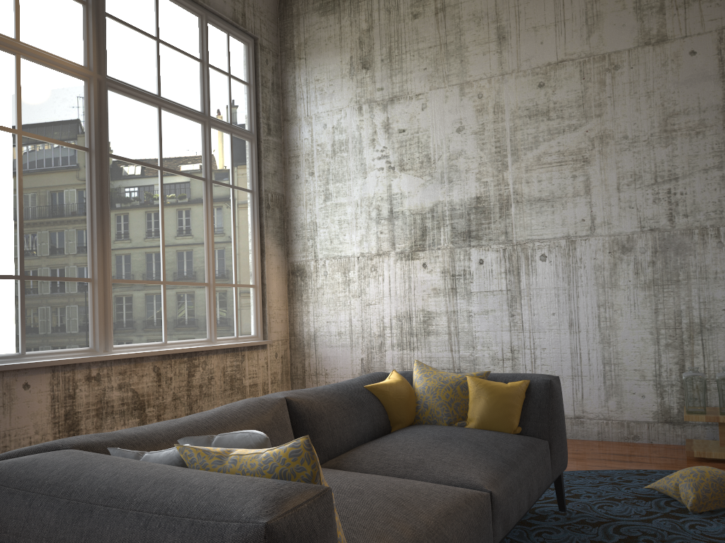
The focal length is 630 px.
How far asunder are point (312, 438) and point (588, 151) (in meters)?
4.12

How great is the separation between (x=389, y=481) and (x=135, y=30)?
4.77m

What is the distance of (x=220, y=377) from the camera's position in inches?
242

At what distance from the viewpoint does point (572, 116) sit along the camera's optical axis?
5.83 metres

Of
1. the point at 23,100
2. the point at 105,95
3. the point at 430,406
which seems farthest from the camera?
the point at 105,95

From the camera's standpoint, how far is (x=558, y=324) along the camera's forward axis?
5857 millimetres

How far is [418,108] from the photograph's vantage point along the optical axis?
6.54 m

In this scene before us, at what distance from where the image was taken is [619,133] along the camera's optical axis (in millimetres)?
5639

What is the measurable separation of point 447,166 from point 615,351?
242 centimetres

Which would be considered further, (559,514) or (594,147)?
(594,147)

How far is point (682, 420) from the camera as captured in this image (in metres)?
5.37

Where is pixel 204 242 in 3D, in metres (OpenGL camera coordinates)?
(-1.54, 0.48, -6.15)

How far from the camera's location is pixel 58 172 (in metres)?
4.74

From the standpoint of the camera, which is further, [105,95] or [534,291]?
[534,291]

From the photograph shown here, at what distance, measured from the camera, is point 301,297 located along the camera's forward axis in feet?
23.5

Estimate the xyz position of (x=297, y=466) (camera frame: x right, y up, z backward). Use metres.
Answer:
(-0.17, -0.44, -1.59)

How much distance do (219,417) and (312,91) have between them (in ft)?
17.6

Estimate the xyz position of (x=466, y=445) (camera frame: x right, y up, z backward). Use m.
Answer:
(0.50, -0.74, -3.01)

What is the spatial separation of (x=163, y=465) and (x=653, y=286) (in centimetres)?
492

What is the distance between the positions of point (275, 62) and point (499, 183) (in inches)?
120

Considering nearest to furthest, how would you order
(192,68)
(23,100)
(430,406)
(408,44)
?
(430,406) < (23,100) < (192,68) < (408,44)

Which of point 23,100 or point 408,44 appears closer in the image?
point 23,100

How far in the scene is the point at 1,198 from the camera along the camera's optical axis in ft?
14.2
